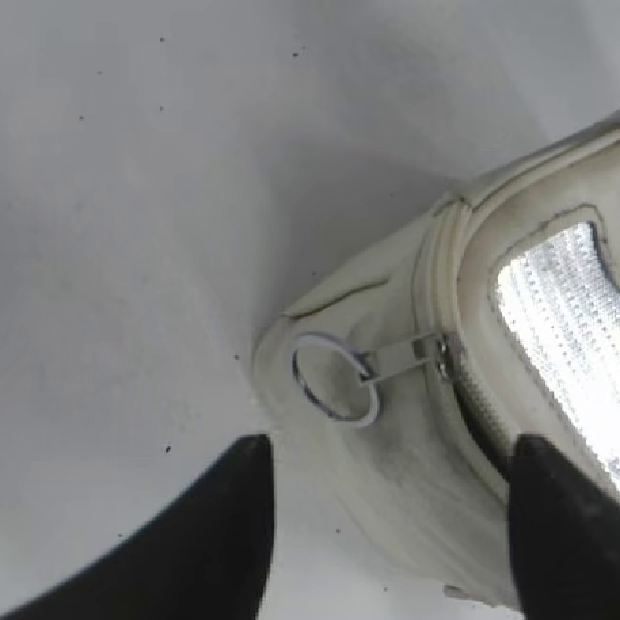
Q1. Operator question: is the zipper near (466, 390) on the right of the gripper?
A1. yes

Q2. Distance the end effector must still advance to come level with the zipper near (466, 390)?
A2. 34 mm

